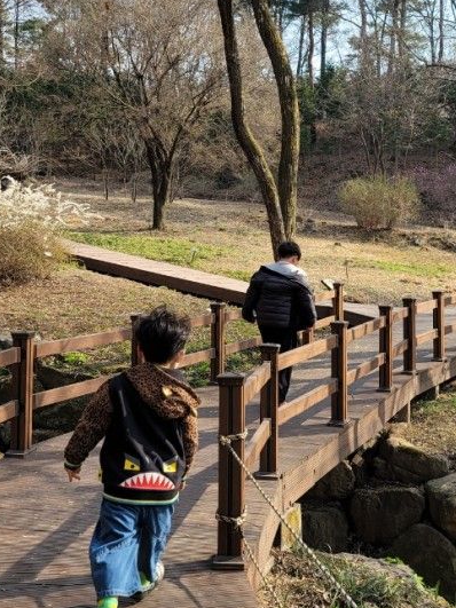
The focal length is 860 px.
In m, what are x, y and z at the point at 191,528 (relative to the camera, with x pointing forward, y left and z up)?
(5.09, 0.21, -1.29)

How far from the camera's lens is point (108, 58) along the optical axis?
23679 millimetres

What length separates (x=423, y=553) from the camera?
26.2 feet

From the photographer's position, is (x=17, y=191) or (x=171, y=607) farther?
(x=17, y=191)

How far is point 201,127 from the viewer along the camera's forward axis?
25.3 meters

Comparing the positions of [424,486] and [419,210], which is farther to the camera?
[419,210]

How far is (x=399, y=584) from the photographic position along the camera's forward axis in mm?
5319

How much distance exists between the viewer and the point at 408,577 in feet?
18.6

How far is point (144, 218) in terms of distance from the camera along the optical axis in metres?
28.3

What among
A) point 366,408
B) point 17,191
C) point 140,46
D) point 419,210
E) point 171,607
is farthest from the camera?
point 419,210

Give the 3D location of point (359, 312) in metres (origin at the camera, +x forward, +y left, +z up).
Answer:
(12.84, -1.96, -0.12)

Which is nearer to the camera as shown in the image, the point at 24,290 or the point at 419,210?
the point at 24,290

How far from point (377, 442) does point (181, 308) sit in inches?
163

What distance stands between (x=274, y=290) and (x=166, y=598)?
3.42m

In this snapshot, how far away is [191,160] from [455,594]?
25373mm

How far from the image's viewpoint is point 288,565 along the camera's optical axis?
5327 mm

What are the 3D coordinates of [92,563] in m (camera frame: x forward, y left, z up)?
(3.68, 0.56, -1.08)

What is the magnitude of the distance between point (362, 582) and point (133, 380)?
7.33 feet

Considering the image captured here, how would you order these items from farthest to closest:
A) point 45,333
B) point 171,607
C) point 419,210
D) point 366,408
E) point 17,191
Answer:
point 419,210 > point 17,191 > point 45,333 > point 366,408 > point 171,607

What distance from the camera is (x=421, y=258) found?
23914mm

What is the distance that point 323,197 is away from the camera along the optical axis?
37.7 m

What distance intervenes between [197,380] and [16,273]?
4.27 metres

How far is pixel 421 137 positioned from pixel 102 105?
16.5m
